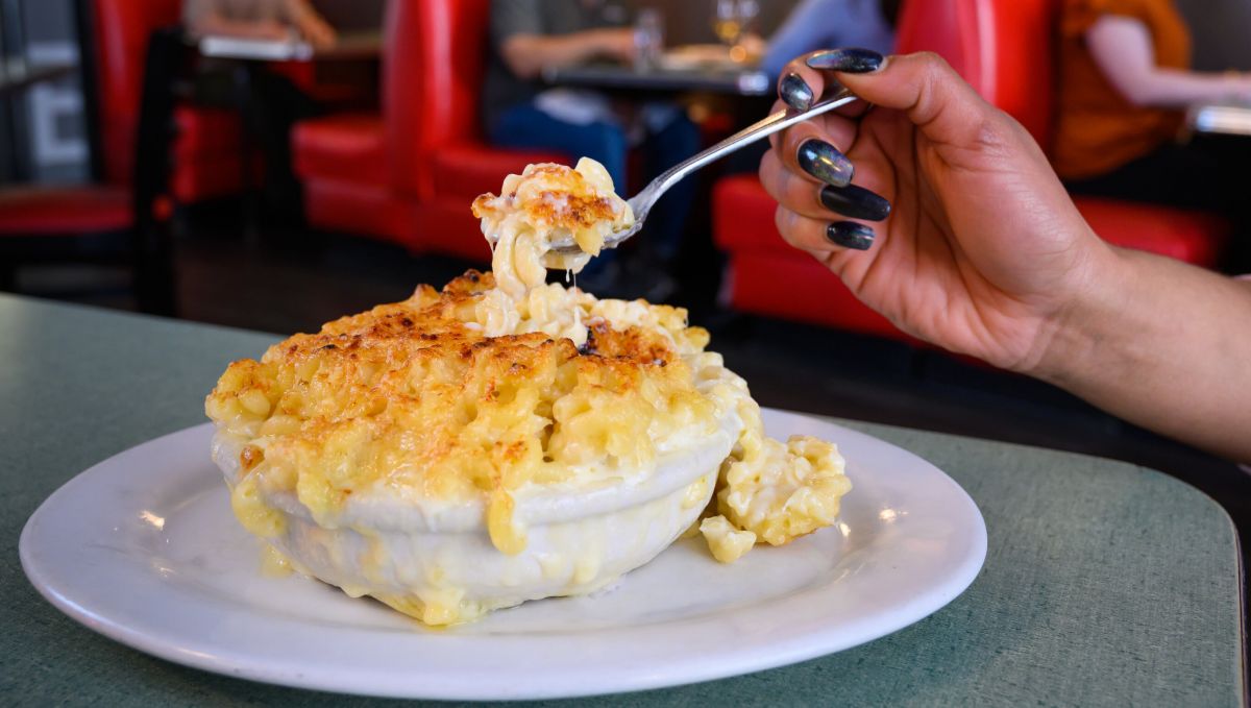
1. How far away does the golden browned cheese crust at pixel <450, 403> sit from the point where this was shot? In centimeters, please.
Around 42.9 cm
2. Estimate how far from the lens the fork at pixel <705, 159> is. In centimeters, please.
Around 51.6 cm
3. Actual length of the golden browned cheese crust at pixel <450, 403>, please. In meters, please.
Around 0.124 m
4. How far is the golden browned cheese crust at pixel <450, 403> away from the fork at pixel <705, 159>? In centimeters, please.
Around 13.2 cm
